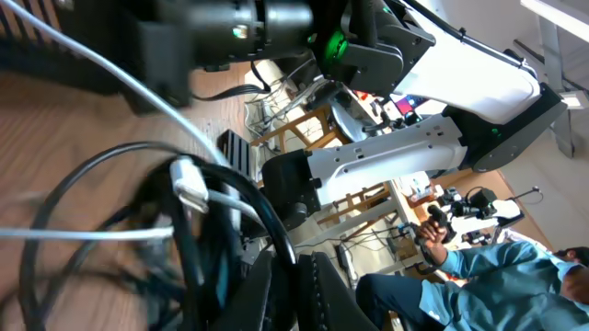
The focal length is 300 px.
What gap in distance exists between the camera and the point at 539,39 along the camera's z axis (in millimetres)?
4078

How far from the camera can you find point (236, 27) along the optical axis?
165 mm

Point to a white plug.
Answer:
[189,184]

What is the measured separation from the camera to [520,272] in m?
1.128

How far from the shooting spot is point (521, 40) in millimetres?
4178

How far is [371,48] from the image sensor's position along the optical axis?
0.628 ft

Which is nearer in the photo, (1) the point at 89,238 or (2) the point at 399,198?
(1) the point at 89,238

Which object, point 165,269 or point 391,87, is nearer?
point 391,87

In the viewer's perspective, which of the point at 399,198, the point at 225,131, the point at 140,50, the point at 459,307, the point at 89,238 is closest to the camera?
the point at 140,50

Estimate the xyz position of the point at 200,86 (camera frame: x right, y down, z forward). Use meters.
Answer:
(-0.201, -0.164, 0.620)

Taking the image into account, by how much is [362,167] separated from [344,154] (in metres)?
0.029

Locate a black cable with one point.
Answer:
(267, 216)

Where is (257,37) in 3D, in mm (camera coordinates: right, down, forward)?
(-24, -77, 178)

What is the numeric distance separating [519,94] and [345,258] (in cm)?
250.2

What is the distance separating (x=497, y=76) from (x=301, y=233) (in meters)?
2.066

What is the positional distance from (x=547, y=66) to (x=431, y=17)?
16.660 feet

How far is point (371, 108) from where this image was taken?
2601mm

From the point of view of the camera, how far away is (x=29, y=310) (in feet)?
0.781

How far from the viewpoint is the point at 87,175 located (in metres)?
0.332
